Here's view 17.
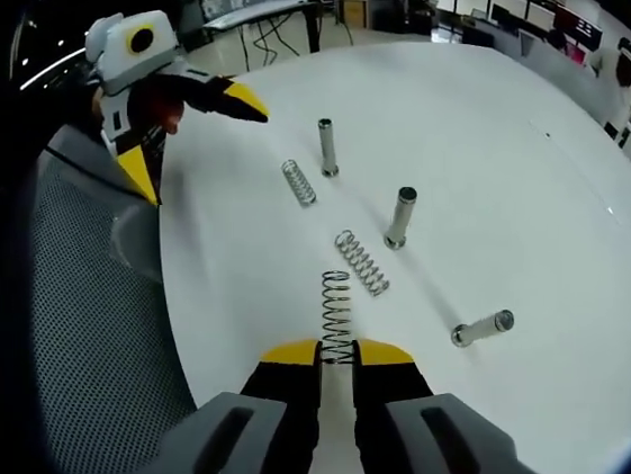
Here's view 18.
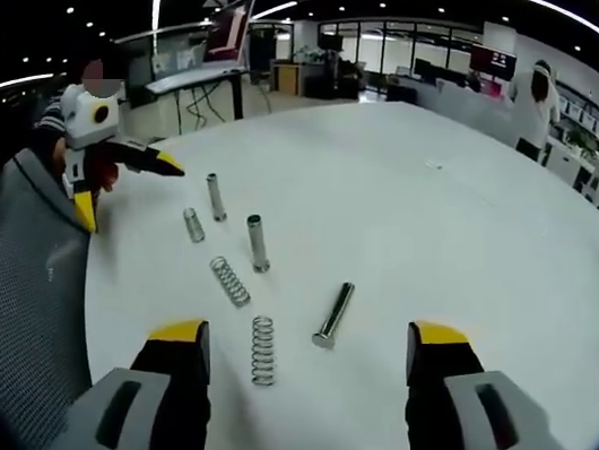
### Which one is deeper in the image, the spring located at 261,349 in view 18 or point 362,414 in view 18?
The spring located at 261,349 in view 18

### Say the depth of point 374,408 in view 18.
About 12.2 centimetres

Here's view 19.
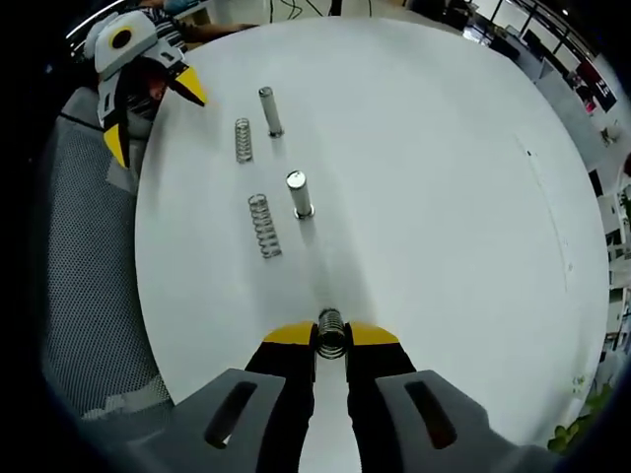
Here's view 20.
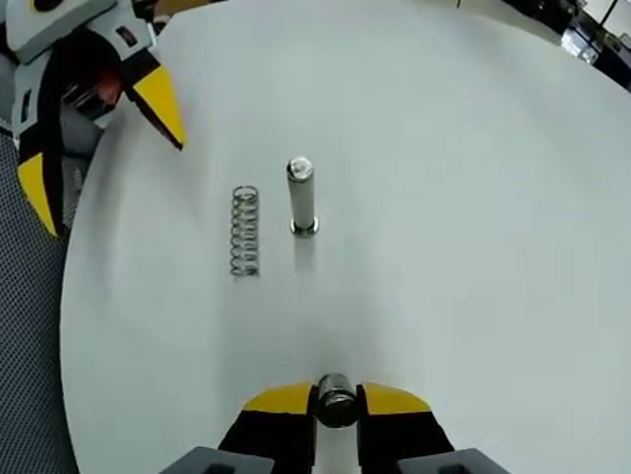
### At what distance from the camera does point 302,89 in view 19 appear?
About 21.5 centimetres

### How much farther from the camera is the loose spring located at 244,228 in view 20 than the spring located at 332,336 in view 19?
6.3 centimetres

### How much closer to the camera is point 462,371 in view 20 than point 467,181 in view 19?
4.9 centimetres

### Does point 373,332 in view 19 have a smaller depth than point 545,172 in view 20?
Yes

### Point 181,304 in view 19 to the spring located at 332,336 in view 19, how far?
About 14.1 centimetres

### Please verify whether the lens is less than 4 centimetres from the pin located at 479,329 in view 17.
No

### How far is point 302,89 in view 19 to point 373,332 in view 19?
About 26.6 centimetres

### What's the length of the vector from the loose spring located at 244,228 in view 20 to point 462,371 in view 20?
About 15.5 centimetres

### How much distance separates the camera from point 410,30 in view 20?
About 28.4 centimetres

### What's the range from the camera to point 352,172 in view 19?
About 18.2 centimetres

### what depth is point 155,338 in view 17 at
About 17.3 centimetres

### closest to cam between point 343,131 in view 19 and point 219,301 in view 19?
Point 219,301 in view 19

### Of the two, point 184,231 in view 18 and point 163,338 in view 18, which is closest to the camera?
Point 163,338 in view 18

